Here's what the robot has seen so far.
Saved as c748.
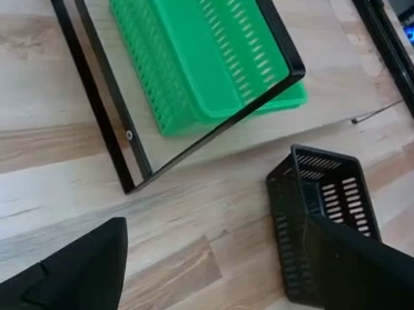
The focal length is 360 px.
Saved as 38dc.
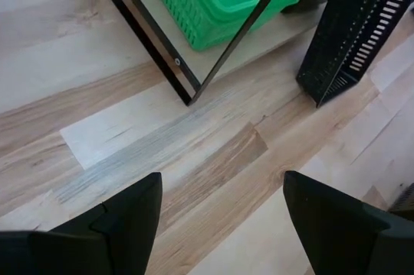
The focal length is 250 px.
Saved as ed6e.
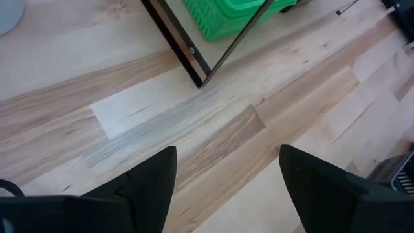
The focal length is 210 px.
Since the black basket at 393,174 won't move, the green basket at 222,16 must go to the right in the image to meet it.
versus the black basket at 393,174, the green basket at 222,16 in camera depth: closer
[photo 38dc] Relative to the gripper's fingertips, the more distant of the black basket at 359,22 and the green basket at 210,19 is the black basket.
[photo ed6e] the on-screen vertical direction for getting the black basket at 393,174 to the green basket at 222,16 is up
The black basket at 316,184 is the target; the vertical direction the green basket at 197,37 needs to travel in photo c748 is down.
